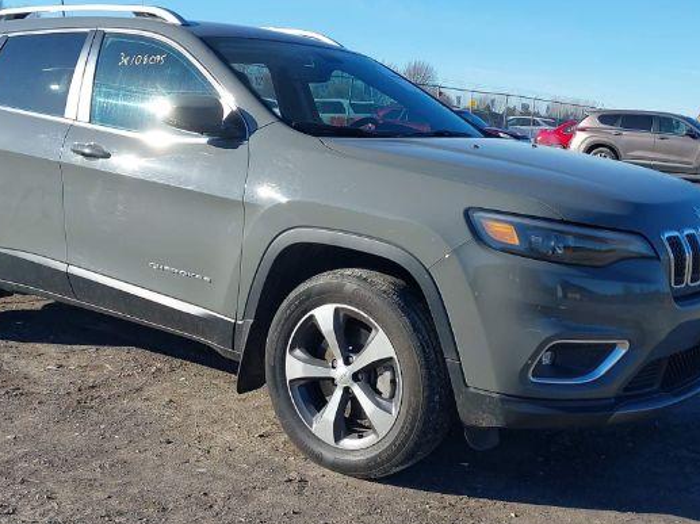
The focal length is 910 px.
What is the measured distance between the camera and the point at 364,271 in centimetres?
353

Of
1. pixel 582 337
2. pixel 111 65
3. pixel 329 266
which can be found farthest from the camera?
pixel 111 65

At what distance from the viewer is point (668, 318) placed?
3.34 meters

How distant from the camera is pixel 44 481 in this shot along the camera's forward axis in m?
3.48

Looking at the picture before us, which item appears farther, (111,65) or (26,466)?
(111,65)

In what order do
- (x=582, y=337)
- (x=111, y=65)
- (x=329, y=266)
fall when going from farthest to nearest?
(x=111, y=65) > (x=329, y=266) > (x=582, y=337)

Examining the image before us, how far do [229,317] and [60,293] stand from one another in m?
1.25

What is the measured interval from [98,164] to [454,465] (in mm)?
2162

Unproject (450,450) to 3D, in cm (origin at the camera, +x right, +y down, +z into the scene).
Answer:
(43, 81, 401)

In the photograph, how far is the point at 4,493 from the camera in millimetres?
3360

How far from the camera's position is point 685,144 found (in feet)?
73.3

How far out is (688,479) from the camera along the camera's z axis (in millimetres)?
3764

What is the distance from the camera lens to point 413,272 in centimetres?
333

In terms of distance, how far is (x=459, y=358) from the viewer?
3.29 m

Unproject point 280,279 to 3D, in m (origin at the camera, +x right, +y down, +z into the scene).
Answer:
(-0.29, 0.07, 3.81)

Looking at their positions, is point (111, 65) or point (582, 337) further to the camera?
point (111, 65)

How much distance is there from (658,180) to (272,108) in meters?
1.71

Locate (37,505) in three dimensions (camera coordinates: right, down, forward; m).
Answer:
(-1.11, 0.86, 3.28)

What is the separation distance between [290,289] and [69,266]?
1.32 m

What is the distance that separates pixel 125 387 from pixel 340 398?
1.45m

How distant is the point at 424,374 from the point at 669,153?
68.8 feet

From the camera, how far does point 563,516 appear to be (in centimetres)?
342

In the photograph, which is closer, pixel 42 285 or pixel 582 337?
pixel 582 337
